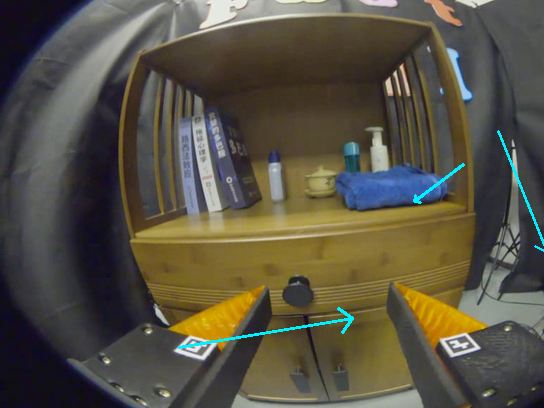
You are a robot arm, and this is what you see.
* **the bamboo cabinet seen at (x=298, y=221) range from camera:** 32.2 cm
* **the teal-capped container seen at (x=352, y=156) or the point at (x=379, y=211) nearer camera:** the point at (x=379, y=211)
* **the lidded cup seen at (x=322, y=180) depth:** 51.0 cm
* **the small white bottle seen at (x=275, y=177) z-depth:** 54.4 cm
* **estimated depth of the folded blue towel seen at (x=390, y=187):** 31.5 cm
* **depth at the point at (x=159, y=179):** 42.1 cm
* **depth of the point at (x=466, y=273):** 25.0 cm
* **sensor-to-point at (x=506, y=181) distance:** 60.6 cm
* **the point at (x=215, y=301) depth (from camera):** 31.6 cm
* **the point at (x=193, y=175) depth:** 50.1 cm
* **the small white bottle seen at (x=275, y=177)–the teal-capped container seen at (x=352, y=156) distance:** 18.8 cm
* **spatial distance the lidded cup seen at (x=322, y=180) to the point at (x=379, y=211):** 21.2 cm
